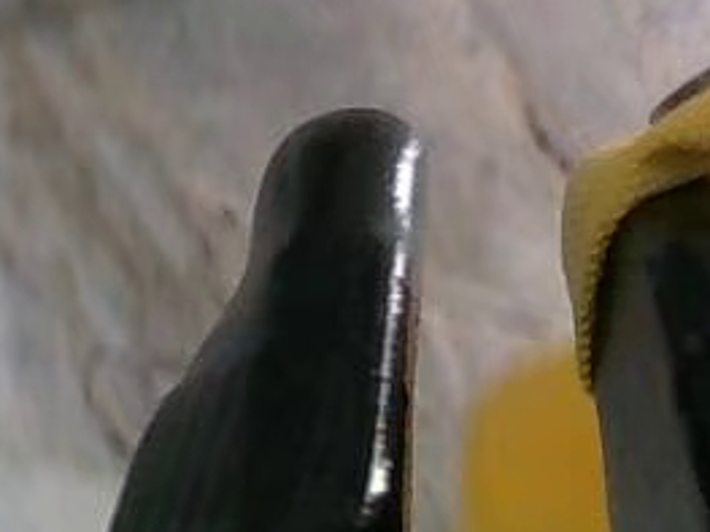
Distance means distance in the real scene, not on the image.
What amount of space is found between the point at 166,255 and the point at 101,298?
0.176 feet

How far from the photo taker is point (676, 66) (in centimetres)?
94.4

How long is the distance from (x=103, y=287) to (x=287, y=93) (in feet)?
0.69

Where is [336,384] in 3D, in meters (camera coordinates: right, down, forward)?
(-0.001, 0.007, 0.066)

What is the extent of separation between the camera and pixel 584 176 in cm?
8.6

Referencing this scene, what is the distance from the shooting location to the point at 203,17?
0.88 m

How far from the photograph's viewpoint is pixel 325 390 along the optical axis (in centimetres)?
6.6

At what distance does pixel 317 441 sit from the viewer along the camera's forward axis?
0.06 m

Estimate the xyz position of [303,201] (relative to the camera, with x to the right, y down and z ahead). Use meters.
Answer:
(-0.004, -0.005, 0.087)

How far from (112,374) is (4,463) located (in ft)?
0.28

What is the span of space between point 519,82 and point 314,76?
0.573 ft

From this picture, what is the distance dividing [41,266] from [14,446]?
12.5cm

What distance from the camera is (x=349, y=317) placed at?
2.83 inches

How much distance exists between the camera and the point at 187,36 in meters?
0.87

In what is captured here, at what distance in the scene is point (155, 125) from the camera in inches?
32.72

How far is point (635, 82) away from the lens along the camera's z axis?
0.93 m

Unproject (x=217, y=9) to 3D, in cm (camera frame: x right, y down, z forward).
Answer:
(-11.2, -20.9, 87.9)
